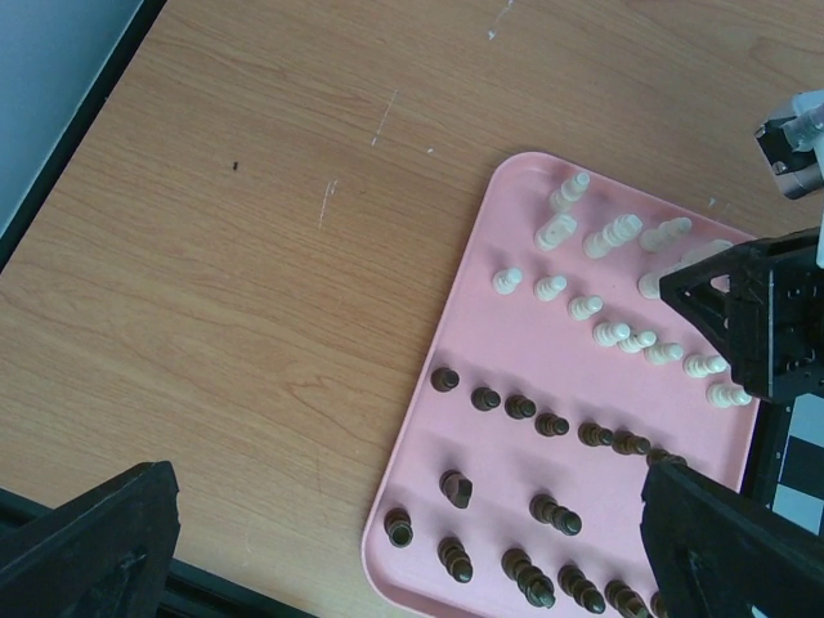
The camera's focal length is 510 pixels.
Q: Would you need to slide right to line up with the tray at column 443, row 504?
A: Yes
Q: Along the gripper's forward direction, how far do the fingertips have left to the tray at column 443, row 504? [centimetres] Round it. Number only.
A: 16
